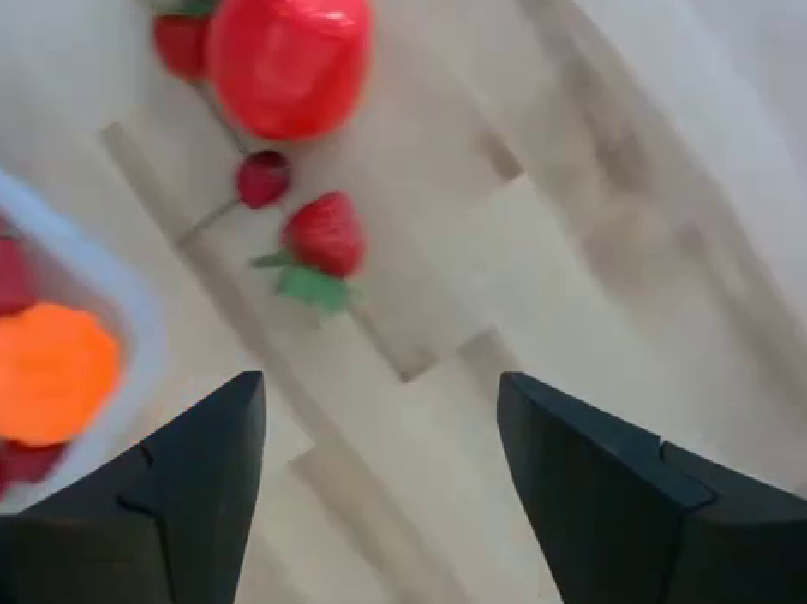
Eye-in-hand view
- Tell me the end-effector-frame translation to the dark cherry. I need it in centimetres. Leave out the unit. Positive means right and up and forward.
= (-4.1, 2.6, 11.3)
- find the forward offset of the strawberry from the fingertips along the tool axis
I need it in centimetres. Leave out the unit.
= 9.7
